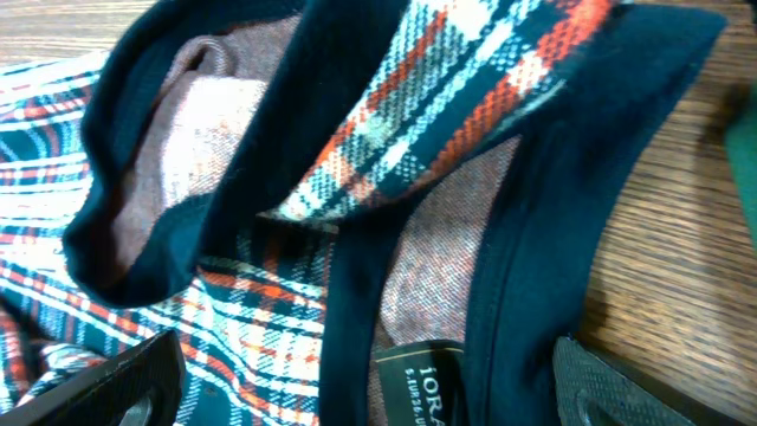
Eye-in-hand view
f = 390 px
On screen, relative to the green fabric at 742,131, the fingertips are lower.
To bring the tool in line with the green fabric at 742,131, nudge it right.
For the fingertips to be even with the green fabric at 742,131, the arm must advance 12 millimeters.
